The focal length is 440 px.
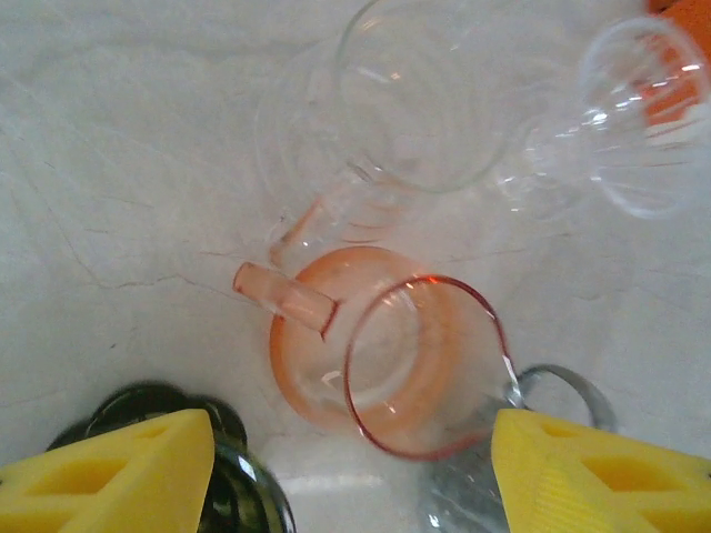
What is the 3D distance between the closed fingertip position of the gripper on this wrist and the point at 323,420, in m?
0.164

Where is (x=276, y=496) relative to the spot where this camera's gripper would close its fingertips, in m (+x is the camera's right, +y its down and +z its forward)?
(-0.027, 0.048, 0.064)

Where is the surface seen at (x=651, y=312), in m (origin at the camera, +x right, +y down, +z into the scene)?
(0.241, 0.036, 0.345)

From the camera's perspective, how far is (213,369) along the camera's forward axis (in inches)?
8.94

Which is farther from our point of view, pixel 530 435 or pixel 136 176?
pixel 136 176

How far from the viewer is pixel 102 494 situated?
0.059 metres

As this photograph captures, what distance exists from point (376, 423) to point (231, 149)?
17.7 cm

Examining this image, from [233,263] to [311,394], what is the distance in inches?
3.35

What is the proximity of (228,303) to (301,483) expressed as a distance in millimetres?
109

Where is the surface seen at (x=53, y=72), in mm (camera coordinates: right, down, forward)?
(-138, -91, 202)

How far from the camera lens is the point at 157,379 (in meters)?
0.217

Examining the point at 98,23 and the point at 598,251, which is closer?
the point at 98,23

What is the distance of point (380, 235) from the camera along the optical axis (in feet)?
0.856

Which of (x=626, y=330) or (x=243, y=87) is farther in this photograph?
(x=626, y=330)

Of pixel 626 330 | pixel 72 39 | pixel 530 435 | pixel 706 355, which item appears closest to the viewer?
pixel 530 435

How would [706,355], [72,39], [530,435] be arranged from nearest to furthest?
[530,435]
[72,39]
[706,355]

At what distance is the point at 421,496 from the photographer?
0.886 ft

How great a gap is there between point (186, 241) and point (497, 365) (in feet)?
0.530

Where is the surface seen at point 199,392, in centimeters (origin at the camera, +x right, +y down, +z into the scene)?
(-7.7, 6.4, 22.4)

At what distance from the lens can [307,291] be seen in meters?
0.170

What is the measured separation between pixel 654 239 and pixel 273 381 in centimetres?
31.7

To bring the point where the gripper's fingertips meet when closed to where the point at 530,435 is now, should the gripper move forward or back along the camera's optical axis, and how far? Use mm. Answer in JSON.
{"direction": "back", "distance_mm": 17}

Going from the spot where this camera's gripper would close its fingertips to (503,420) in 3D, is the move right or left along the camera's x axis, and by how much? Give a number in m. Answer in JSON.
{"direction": "right", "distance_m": 0.030}

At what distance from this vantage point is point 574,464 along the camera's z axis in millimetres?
66

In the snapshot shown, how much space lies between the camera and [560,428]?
0.263 feet

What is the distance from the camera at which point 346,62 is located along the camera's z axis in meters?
0.253

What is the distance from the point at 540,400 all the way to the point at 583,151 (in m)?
0.183
